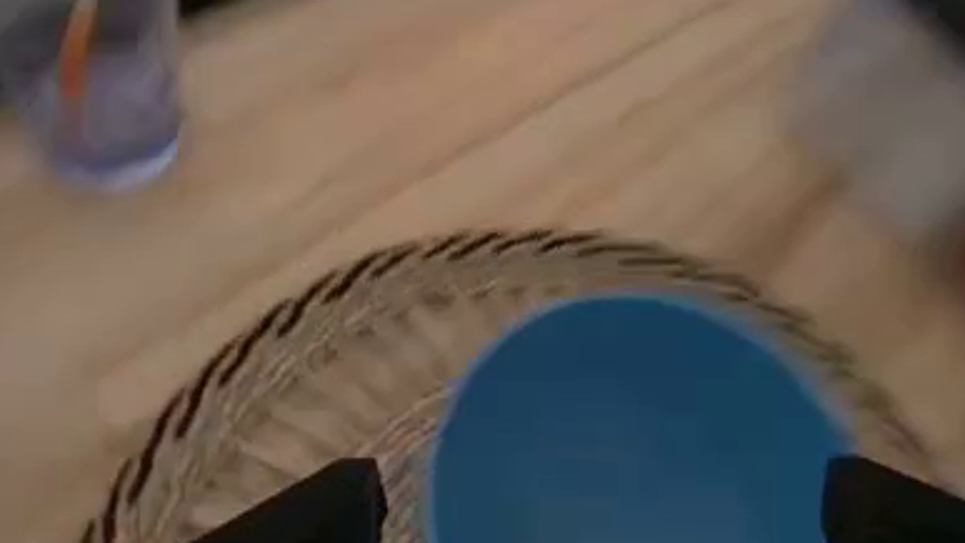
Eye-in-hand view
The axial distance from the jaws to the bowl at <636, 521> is 157 millimeters.
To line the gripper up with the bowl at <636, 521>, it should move 23 millimeters right and 100 millimeters down.
